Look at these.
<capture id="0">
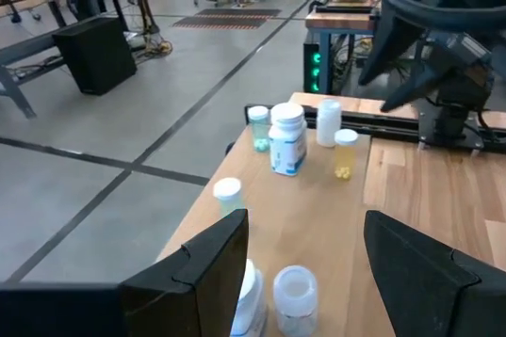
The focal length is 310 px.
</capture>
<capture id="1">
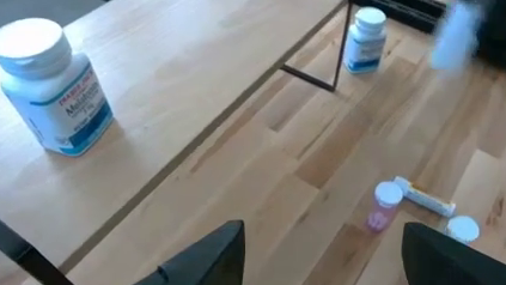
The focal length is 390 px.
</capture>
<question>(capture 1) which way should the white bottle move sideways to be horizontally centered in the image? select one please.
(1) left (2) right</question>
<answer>(2)</answer>
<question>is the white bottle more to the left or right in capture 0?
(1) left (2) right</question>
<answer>(2)</answer>
